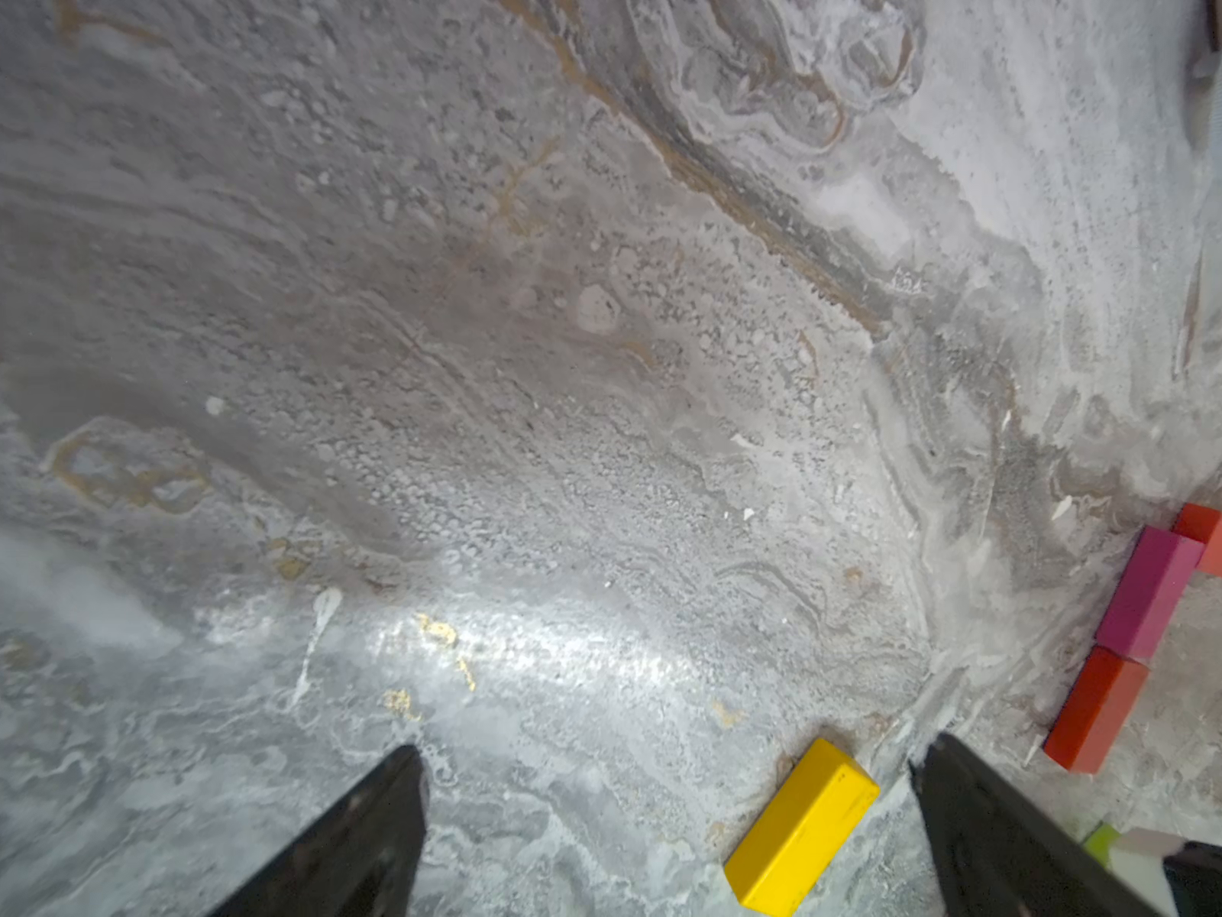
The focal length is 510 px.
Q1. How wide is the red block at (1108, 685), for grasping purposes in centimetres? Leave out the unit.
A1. 3.2

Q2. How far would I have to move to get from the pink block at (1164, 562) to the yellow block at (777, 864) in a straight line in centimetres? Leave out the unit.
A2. 22.6

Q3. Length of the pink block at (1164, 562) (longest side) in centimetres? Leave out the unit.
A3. 6.0

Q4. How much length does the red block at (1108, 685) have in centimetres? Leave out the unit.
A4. 5.9

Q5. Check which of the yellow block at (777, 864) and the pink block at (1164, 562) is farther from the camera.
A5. pink block

